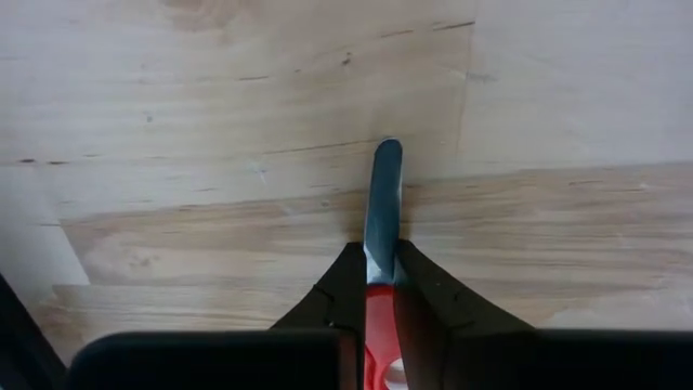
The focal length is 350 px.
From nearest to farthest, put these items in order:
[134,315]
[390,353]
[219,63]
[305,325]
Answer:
[305,325] < [219,63] < [390,353] < [134,315]

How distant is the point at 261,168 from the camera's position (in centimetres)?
9.7

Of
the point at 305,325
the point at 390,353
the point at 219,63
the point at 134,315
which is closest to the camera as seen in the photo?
the point at 305,325

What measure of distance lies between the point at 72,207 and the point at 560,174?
0.144m

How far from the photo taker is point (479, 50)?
0.080 metres

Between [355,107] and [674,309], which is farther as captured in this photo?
[674,309]

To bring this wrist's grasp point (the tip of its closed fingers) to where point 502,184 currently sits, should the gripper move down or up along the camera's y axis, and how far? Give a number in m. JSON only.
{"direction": "up", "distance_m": 0.023}

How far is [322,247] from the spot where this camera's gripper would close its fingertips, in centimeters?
1.9

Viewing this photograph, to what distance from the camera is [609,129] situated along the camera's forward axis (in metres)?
0.089

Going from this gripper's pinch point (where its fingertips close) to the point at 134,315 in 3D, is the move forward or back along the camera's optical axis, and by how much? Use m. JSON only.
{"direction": "forward", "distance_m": 0.021}

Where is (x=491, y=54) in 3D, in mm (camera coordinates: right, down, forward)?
(33, -33, 81)

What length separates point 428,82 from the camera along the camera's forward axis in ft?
0.277

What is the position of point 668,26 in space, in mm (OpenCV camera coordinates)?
(71, -38, 77)

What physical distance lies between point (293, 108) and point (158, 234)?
0.202 ft

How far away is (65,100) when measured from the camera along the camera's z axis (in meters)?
0.089

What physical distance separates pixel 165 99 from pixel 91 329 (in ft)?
0.344

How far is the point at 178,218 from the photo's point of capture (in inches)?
4.21

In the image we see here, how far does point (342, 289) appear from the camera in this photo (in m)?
0.072

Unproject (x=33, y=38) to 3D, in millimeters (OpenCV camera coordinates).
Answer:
(-74, -38, 82)

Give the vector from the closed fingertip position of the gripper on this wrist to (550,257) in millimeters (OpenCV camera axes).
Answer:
(54, 0, 1)

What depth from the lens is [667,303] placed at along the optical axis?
0.391 feet

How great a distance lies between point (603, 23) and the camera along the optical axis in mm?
77

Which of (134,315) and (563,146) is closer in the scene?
(563,146)

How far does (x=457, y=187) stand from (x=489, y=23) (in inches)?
1.65

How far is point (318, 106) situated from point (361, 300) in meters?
0.048

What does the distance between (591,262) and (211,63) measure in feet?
0.413
